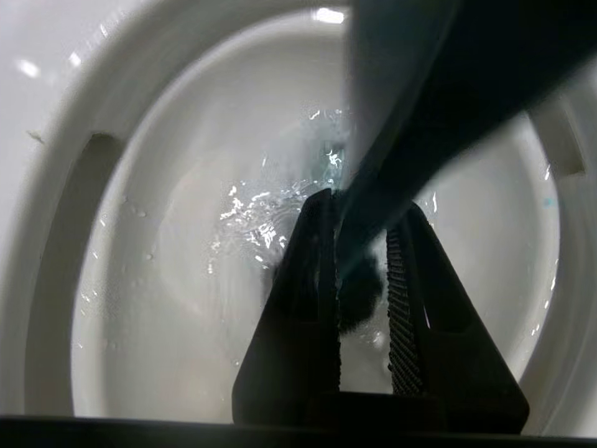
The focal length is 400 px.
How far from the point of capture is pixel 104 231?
0.26 meters

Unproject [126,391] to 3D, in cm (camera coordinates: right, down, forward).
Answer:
(-11.6, 11.3, 27.5)

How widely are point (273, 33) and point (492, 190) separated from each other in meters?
0.18

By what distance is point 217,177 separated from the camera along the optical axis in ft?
1.03

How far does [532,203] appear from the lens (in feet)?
0.78

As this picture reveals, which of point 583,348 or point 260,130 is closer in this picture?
point 583,348

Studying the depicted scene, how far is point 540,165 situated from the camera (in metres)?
0.23

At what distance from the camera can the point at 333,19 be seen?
260 mm

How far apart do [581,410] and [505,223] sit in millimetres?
117

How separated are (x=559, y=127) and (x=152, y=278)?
28.2 cm

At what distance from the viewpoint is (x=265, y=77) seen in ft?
0.95

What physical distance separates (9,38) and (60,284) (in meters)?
0.13

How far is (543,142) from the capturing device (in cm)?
23.1

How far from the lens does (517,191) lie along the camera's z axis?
249 millimetres

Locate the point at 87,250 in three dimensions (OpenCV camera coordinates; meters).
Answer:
(-0.132, 0.016, 0.256)

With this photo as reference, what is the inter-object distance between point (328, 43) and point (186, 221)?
0.17 meters

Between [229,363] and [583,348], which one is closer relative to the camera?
[583,348]

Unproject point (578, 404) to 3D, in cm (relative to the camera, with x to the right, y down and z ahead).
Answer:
(13.3, 8.6, 18.0)

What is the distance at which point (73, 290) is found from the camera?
0.25 metres

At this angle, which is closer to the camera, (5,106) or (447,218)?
(5,106)

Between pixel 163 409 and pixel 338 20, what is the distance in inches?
11.57
